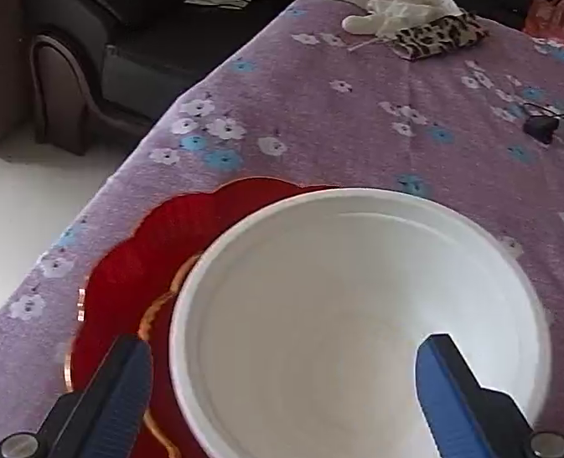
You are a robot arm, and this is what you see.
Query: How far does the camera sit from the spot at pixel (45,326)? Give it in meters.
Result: Close to 0.240 m.
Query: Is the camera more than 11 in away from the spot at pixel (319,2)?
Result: Yes.
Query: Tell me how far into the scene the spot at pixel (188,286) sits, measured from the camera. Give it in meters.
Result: Roughly 0.214 m from the viewpoint.
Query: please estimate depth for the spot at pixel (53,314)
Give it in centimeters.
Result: Maybe 24.5 cm.
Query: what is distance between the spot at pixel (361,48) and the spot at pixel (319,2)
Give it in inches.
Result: About 4.0 in.
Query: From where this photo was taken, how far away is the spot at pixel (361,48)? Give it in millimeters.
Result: It's roughly 518 mm from the lens.
